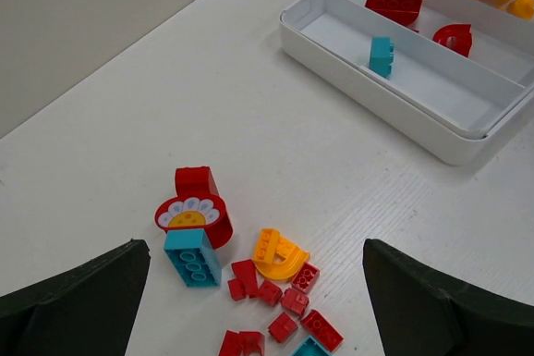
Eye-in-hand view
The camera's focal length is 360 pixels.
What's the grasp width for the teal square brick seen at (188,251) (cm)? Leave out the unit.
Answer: 3.6
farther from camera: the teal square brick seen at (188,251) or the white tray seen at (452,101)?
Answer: white tray
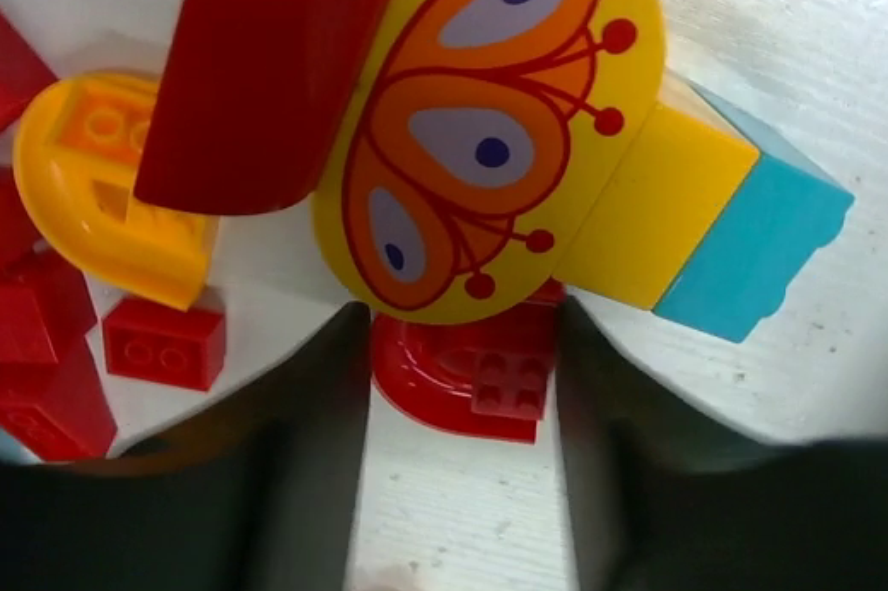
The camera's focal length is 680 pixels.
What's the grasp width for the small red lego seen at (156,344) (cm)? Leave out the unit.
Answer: 1.8
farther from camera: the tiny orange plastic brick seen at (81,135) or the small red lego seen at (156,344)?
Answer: small red lego
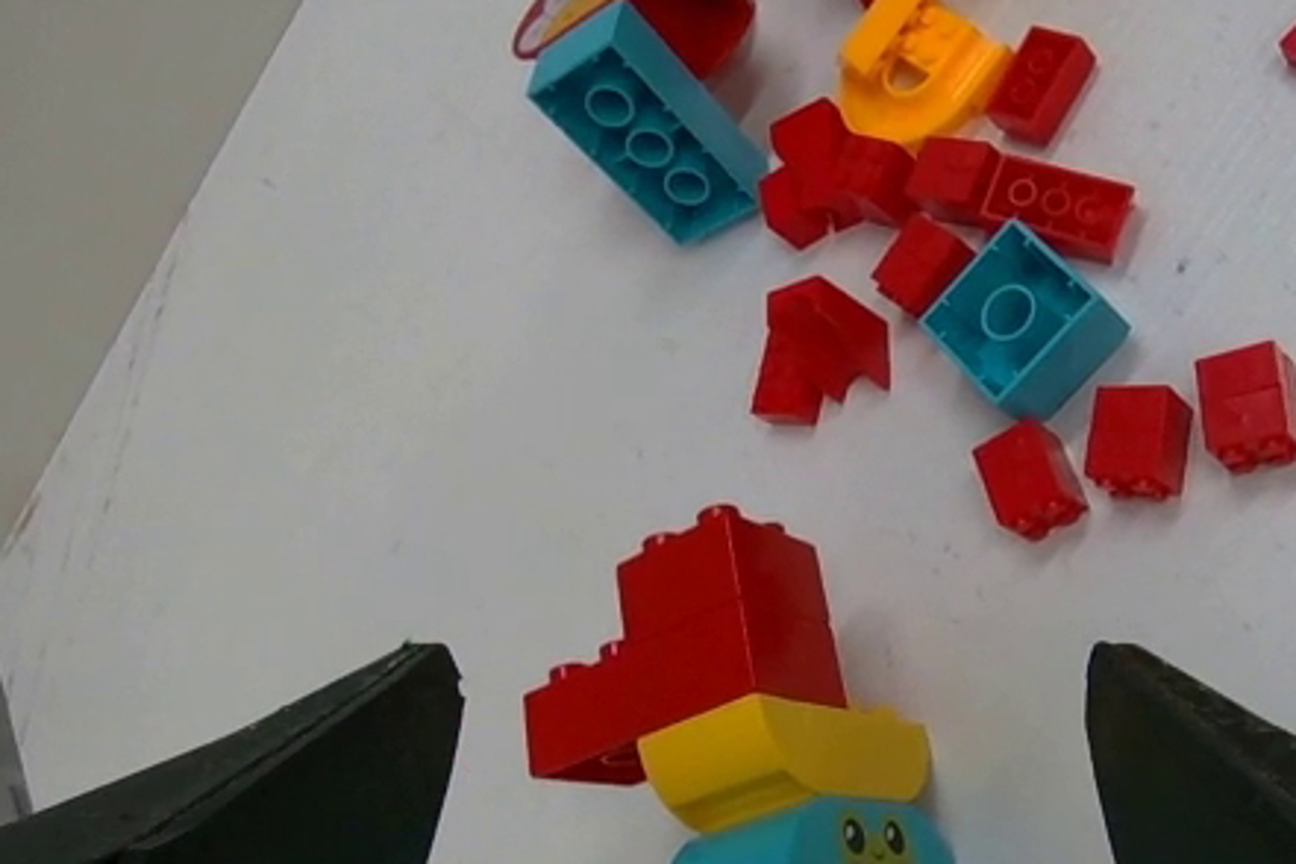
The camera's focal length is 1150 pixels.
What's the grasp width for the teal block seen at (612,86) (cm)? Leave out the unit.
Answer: 3.6
